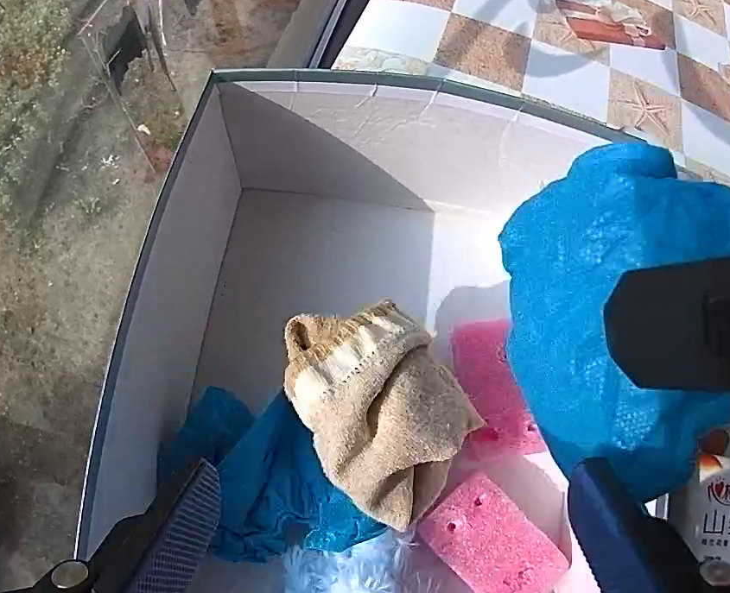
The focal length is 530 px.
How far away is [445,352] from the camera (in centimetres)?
27.4

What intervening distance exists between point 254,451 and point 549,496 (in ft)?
0.501

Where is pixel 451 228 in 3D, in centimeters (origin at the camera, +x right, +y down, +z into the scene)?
(4.9, -3.9, 29.9)

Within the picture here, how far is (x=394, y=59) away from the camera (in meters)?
0.348

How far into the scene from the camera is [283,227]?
0.297 m

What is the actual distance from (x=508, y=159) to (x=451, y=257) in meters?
0.067

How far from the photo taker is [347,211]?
11.86 inches

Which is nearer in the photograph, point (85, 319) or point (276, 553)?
point (276, 553)

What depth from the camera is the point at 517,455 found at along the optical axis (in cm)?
25.4

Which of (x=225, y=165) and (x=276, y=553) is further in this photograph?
(x=225, y=165)

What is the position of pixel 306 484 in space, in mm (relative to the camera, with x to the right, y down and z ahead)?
(-25, 78, 210)

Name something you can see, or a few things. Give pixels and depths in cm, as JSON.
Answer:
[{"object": "beige knitted sock", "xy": [381, 419], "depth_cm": 17.4}, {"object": "pink sponges", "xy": [493, 545], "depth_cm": 22.2}, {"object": "blue cloth", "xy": [269, 480], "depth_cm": 21.0}, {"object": "white box", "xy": [320, 152], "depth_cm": 27.0}]

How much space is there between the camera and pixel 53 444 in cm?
79.4

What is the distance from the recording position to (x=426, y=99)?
0.228 m

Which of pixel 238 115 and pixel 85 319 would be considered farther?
pixel 85 319

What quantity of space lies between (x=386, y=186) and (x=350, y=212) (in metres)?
0.026

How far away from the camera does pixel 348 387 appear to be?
172 mm

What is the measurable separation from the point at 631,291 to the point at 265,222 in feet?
0.798
